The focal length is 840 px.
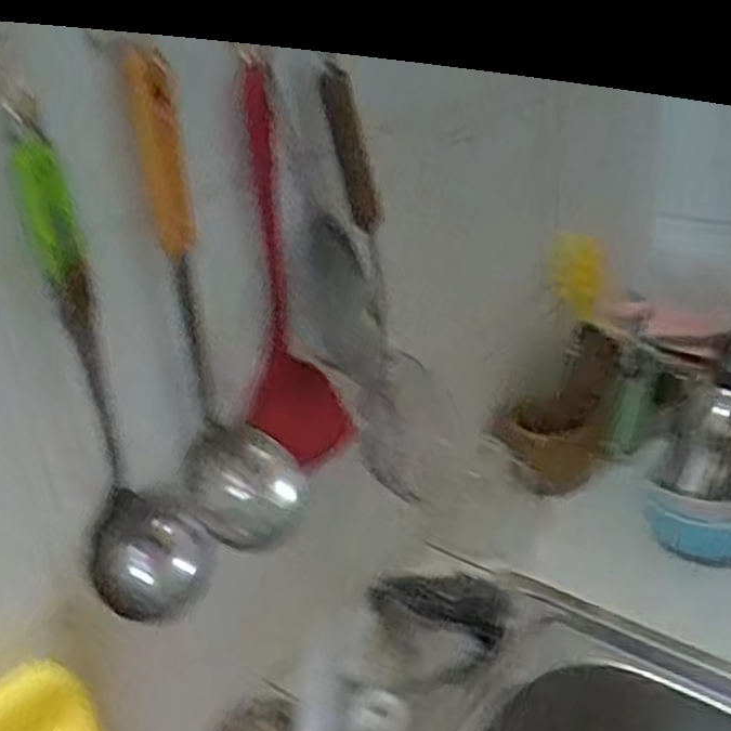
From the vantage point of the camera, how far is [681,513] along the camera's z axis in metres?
0.816

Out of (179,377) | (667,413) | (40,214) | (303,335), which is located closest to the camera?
(40,214)

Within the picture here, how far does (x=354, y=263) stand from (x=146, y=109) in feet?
0.781

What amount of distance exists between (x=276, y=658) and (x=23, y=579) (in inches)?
11.10

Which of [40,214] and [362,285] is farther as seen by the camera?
[362,285]

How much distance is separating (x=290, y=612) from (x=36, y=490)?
1.001 feet

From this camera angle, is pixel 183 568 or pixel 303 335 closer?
pixel 183 568

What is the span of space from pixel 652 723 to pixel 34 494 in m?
0.575

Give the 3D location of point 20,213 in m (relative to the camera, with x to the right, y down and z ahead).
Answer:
(-0.192, -0.084, 0.463)

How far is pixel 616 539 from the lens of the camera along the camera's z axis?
2.784 feet

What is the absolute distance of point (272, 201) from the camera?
617 mm

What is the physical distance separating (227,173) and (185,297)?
99 mm

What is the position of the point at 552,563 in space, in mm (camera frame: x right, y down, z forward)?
(195, 207, 872)

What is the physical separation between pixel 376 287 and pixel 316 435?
0.452 ft

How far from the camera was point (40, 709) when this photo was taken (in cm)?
50.6

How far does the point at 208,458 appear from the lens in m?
0.620

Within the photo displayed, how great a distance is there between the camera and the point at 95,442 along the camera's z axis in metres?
0.537

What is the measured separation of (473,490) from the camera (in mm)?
840

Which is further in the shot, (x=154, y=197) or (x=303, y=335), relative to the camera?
(x=303, y=335)

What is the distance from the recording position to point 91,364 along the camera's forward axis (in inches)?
20.61

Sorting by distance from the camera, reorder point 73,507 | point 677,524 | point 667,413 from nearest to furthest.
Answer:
point 73,507 < point 677,524 < point 667,413

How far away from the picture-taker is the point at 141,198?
54.4cm

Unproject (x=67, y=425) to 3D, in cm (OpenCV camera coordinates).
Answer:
(-18.8, 3.8, 52.5)
